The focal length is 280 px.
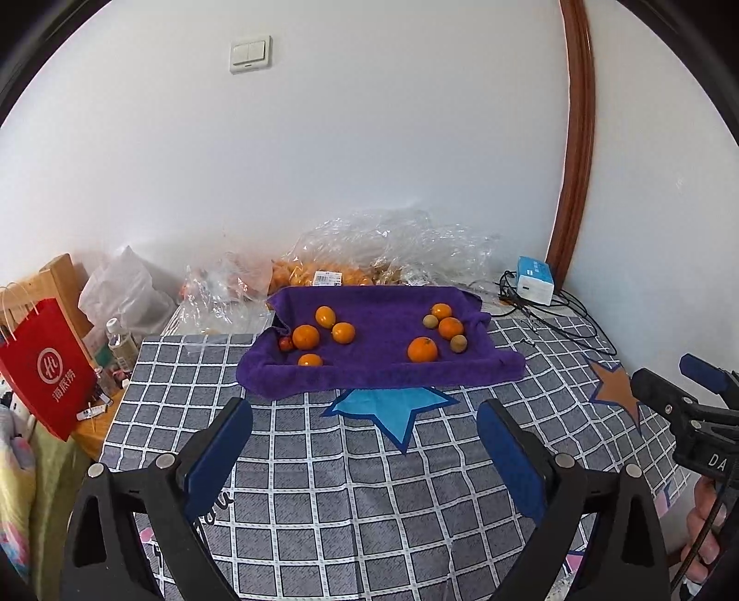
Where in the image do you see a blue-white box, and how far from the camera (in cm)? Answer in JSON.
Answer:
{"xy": [534, 279], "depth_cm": 54.8}

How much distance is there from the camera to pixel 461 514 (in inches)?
8.85

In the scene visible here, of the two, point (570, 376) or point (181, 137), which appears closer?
point (570, 376)

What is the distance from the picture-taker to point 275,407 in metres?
0.335

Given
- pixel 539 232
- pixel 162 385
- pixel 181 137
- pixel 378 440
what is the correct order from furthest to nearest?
pixel 539 232
pixel 181 137
pixel 162 385
pixel 378 440

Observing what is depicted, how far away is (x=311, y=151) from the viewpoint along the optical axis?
50.8 centimetres

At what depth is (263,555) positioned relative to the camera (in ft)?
0.604

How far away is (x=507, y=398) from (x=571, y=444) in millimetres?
119

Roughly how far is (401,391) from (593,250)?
640 mm

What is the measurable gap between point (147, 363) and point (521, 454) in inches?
19.29

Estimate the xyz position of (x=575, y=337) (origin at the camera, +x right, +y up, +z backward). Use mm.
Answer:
(438, -34, -472)

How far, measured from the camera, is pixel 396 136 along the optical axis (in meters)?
0.507

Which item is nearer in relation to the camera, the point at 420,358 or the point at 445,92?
the point at 420,358

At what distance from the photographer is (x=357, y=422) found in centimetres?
32.4

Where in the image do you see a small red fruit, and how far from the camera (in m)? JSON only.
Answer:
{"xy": [285, 343], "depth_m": 0.401}

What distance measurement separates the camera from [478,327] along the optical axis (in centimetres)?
43.6

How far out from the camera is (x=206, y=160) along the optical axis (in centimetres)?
47.7

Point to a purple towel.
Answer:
(383, 364)

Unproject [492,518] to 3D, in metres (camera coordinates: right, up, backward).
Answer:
(0.131, -0.202, -0.218)

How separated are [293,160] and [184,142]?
268mm

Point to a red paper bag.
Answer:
[46, 370]
